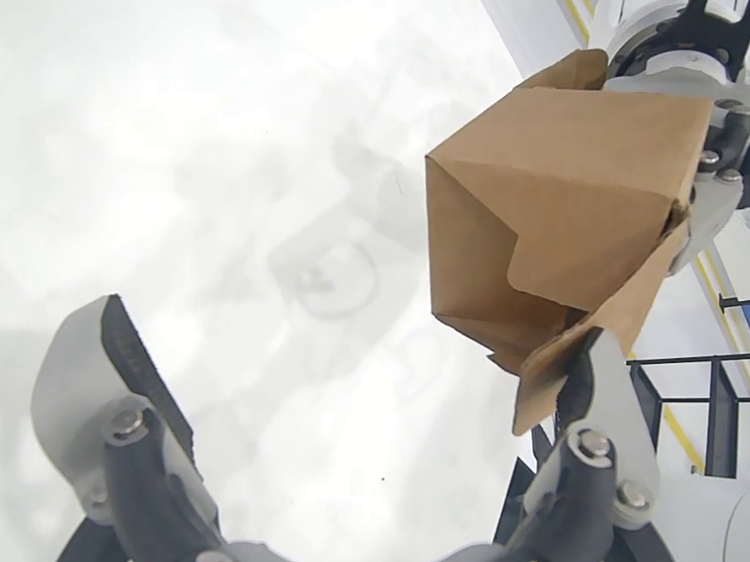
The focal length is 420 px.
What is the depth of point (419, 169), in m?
0.414
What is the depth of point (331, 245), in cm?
33.0
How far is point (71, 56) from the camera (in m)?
0.226
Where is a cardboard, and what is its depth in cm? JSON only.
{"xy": [559, 198], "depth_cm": 12.5}
